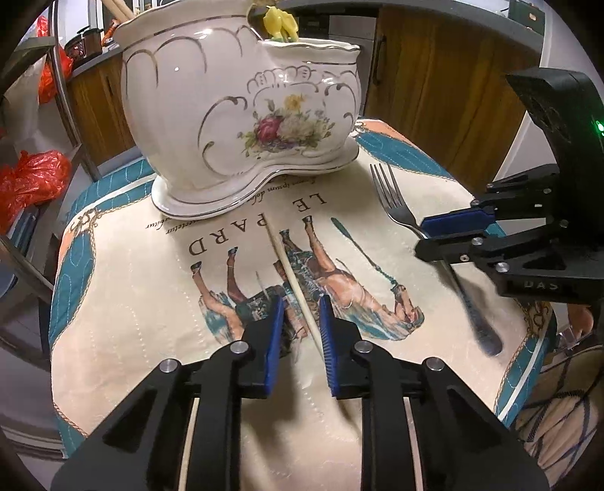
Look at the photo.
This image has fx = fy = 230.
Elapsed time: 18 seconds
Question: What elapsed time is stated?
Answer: 18 seconds

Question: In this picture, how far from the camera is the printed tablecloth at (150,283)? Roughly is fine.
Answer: 13 cm

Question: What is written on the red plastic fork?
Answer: The fork is metallic silver, not red plastic.

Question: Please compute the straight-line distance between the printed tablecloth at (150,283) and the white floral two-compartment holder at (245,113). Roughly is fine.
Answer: 12 cm

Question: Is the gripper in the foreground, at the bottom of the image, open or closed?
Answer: The gripper in the foreground is open.

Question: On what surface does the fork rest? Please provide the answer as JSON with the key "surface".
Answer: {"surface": "a table covered with a printed cloth"}

